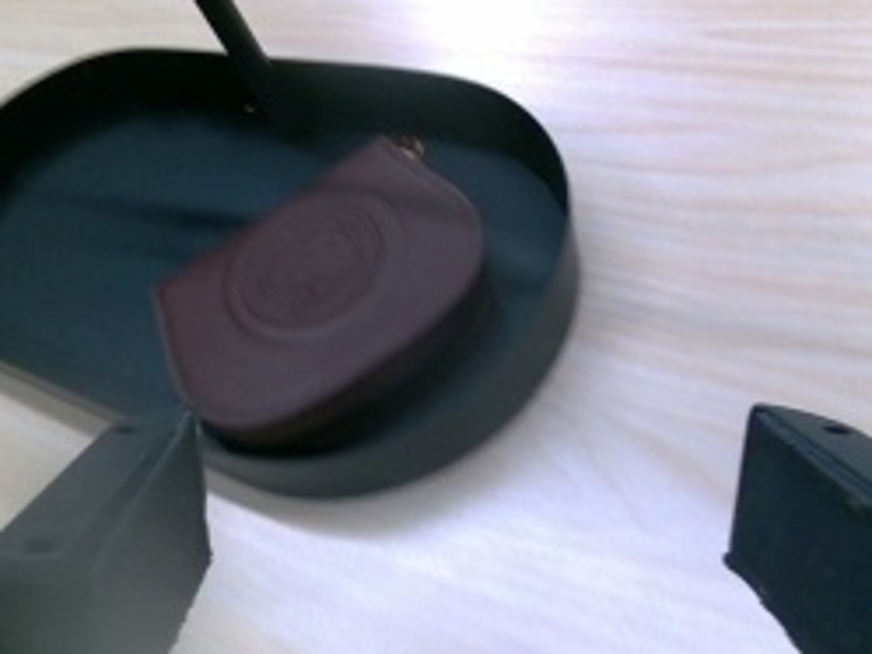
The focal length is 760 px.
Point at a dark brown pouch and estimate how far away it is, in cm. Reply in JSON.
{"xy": [327, 306], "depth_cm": 22.9}
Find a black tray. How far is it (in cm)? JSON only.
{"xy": [537, 327], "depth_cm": 20.9}
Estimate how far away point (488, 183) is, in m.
0.268
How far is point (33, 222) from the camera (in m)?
0.347
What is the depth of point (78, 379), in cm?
28.8
